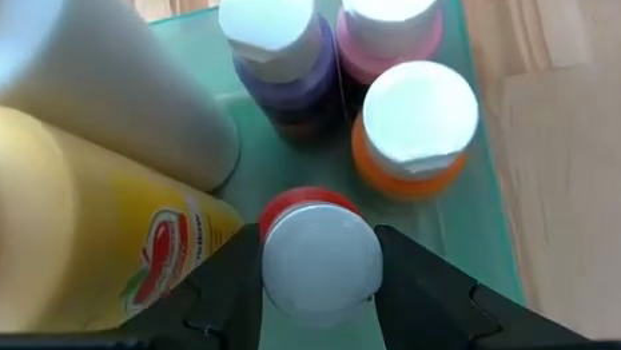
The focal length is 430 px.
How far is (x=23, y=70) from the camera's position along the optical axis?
0.084 m

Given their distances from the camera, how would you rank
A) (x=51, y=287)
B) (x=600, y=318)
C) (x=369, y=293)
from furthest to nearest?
(x=600, y=318)
(x=369, y=293)
(x=51, y=287)

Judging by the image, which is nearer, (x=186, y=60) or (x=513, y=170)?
(x=513, y=170)

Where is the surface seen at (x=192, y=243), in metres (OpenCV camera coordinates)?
(-0.036, 0.021, 0.130)

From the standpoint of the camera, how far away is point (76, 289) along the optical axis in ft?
0.264

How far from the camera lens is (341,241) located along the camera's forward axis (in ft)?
0.330

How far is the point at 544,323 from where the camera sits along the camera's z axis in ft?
0.213

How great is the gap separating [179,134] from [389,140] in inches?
3.00

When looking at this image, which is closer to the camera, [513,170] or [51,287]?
[51,287]

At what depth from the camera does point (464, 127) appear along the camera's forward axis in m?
0.110

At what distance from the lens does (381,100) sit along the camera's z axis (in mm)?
112

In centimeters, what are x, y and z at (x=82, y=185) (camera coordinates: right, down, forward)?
(-4.4, 0.2, 8.0)

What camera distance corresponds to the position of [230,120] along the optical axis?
211mm

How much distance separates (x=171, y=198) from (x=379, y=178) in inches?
2.41

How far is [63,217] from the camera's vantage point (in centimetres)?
7.6

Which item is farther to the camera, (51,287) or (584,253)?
(584,253)

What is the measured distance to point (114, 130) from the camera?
11.7 cm

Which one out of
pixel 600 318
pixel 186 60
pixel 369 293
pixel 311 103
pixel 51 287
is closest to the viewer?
pixel 51 287

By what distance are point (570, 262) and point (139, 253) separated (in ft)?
0.589

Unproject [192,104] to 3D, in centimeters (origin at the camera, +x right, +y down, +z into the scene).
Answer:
(-4.3, -2.5, 15.5)

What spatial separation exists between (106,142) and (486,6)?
19.2 cm

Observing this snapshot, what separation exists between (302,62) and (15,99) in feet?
0.244

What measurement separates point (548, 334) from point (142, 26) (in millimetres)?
121
